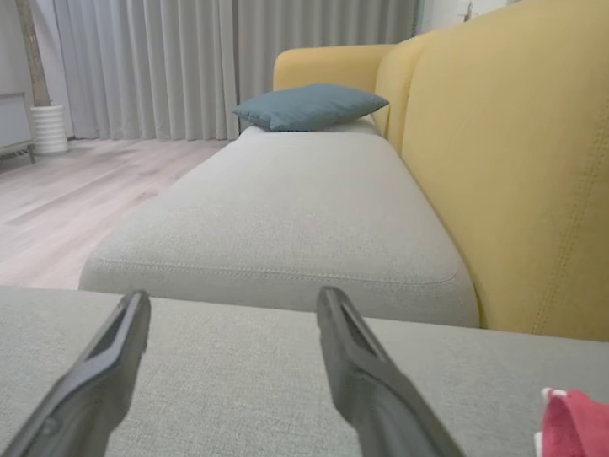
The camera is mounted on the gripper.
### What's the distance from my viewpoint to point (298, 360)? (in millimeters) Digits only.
296

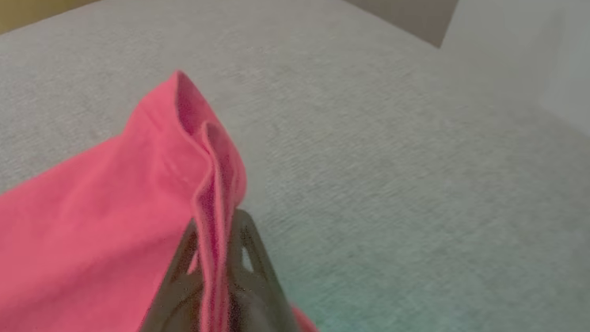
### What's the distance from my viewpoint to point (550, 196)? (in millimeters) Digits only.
185

